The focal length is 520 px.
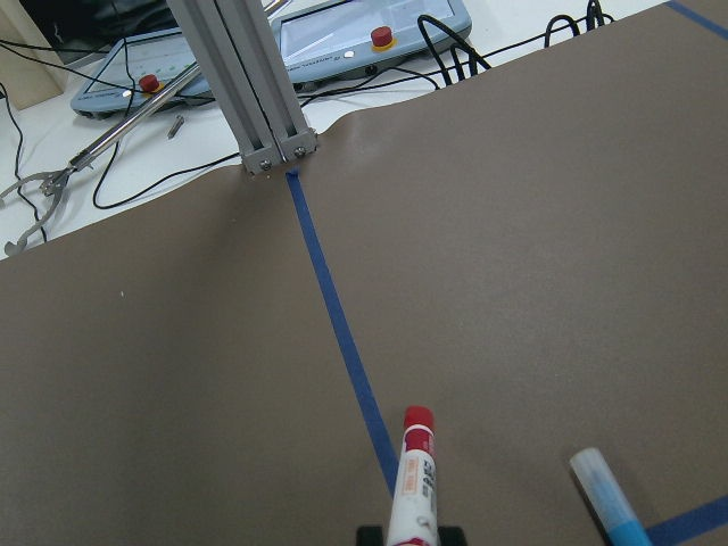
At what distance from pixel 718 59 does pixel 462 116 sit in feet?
0.71

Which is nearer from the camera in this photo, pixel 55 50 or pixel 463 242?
pixel 463 242

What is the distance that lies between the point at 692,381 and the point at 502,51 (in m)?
0.55

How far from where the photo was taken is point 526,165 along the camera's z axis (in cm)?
41.2

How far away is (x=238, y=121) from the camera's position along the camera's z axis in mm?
444

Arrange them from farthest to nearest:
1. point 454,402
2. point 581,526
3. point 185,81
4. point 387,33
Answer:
point 185,81 > point 387,33 > point 454,402 > point 581,526

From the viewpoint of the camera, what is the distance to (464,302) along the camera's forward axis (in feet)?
1.13

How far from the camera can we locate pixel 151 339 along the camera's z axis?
1.278 ft

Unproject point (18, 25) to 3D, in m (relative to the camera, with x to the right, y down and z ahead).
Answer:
(-0.601, -0.427, 0.907)

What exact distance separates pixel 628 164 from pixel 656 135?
0.126 ft

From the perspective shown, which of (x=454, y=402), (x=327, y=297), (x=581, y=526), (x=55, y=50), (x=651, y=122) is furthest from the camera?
(x=55, y=50)

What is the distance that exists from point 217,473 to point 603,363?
23.2 centimetres

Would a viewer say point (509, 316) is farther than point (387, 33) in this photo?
No

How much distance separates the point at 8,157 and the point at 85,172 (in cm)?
20.7

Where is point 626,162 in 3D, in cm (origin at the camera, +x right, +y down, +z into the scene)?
(19.4, -8.1, 38.9)

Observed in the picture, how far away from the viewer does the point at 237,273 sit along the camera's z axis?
0.41 m

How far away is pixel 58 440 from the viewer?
35.2 centimetres

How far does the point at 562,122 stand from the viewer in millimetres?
435

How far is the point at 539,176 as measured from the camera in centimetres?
40.1

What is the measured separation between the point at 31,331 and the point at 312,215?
0.811ft

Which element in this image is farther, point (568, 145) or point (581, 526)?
point (568, 145)

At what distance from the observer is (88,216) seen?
698 mm

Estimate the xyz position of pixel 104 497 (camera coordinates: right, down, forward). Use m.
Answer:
(-0.158, 0.138, 0.317)
